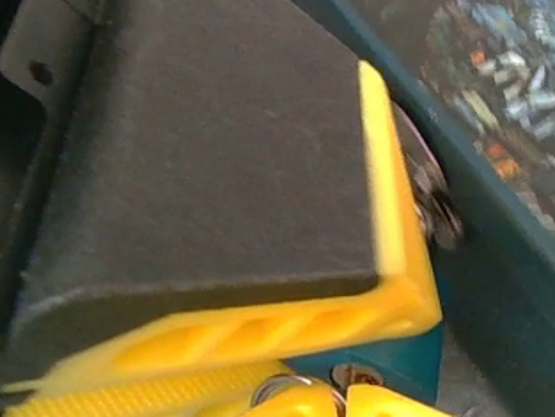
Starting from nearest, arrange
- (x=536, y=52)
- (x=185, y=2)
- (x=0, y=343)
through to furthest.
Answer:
(x=0, y=343)
(x=185, y=2)
(x=536, y=52)

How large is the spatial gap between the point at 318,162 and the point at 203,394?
0.04 m

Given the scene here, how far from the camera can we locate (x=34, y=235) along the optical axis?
6.6 centimetres

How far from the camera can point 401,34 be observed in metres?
0.13

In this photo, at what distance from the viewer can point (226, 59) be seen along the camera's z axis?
0.08 metres

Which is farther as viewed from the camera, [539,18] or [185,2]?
[539,18]

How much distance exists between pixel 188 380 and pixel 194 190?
34mm

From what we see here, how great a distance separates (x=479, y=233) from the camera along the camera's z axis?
0.393 ft

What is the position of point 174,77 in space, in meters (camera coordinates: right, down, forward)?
(-0.011, -0.014, 0.075)

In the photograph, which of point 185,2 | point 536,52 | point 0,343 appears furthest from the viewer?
point 536,52

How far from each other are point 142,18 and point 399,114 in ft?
0.19

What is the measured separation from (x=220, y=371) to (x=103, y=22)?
0.05 meters

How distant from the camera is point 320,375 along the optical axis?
102 mm

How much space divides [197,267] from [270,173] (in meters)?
0.02

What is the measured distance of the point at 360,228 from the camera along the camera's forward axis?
0.254ft

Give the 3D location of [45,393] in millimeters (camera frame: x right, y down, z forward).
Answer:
(-22, 17, 70)

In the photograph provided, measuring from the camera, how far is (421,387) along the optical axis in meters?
0.11

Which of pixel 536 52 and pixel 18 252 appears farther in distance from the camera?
pixel 536 52

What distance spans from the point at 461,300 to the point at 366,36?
6.1 centimetres

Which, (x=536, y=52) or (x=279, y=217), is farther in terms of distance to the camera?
(x=536, y=52)

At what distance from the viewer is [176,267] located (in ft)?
0.20

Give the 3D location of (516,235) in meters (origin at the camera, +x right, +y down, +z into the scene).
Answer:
(0.037, 0.004, 0.105)

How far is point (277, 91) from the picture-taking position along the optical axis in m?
0.08
